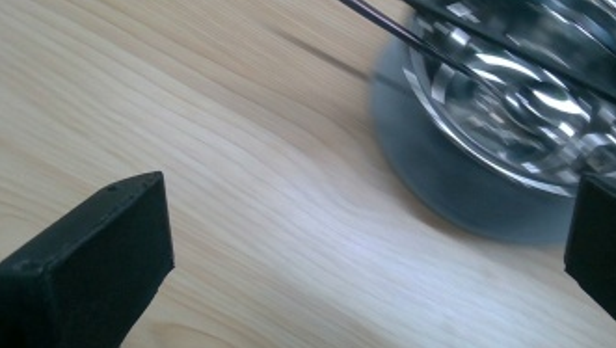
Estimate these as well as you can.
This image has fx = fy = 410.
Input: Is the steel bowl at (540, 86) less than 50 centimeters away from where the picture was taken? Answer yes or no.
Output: Yes
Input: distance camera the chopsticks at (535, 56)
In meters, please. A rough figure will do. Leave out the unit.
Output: 0.22
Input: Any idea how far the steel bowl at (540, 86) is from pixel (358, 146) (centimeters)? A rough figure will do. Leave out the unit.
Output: 11
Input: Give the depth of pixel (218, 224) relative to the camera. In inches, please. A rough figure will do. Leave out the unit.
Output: 8
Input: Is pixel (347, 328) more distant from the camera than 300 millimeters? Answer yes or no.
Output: No
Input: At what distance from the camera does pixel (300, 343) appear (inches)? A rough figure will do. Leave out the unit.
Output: 7
